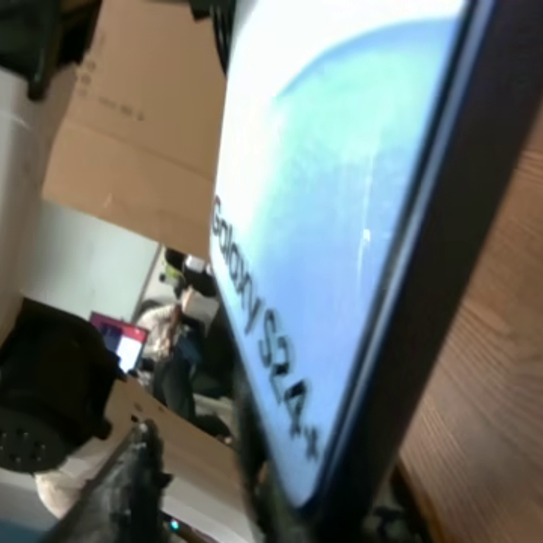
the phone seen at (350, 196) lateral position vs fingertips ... right 0.012 m
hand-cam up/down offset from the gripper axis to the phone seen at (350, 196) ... up 0.058 m
